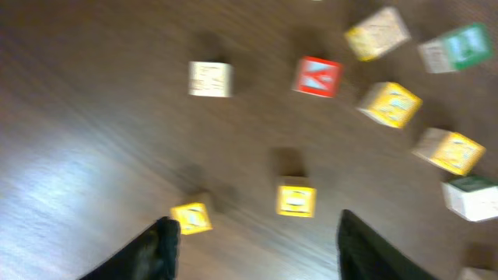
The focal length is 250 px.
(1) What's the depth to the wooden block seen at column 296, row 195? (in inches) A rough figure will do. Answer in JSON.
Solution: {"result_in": 10}
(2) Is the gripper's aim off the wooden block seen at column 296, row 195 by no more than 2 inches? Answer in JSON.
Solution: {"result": false}
